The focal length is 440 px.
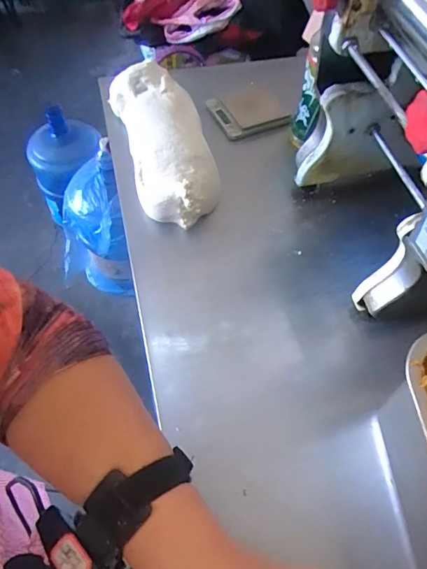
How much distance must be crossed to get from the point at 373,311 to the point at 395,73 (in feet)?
1.00

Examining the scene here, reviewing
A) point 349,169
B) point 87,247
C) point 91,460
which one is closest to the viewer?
point 91,460

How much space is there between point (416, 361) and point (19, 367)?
1.083 feet

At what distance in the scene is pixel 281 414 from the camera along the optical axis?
1.752 ft

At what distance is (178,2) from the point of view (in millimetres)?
1077

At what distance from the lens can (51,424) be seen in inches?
11.11

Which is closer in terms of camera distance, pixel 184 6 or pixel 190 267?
pixel 190 267

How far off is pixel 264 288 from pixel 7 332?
396mm

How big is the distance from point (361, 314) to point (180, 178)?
0.31 meters

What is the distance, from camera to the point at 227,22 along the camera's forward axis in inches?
43.15

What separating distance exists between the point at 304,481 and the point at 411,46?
479 mm

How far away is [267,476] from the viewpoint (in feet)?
1.64

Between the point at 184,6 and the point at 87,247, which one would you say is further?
the point at 87,247

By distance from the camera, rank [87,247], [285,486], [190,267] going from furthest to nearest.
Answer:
[87,247]
[190,267]
[285,486]

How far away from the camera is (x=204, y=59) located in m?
1.13

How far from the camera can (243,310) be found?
590 mm

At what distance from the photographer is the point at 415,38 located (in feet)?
1.45

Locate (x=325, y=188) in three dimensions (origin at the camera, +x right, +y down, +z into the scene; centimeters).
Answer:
(18.2, -15.6, 71.4)

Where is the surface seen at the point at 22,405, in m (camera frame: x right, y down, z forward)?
(-0.122, 0.077, 0.281)

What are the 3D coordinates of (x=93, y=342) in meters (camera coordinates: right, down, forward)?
(-0.086, 0.041, 0.314)

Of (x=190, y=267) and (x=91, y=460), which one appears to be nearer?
(x=91, y=460)

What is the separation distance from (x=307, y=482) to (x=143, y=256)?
364 mm

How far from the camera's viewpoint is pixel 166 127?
674 mm
